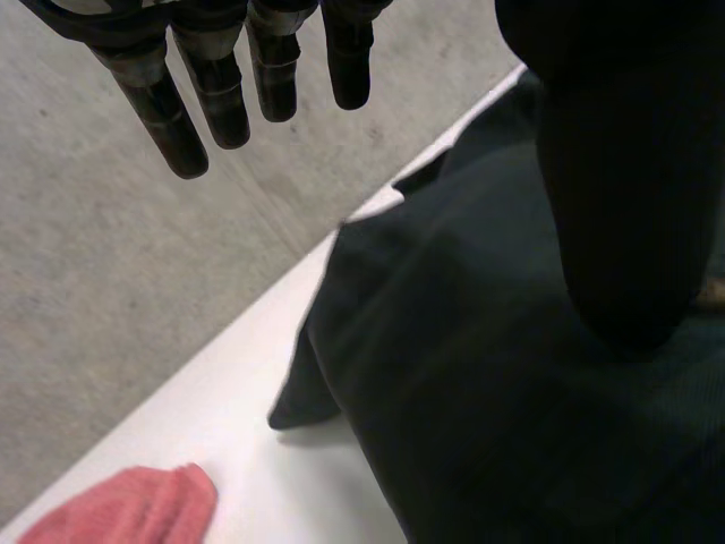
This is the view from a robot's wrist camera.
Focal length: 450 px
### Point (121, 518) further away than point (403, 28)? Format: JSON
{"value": false}

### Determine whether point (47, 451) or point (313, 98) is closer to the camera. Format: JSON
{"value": "point (47, 451)"}

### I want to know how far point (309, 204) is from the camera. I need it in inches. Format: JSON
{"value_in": 25.3}

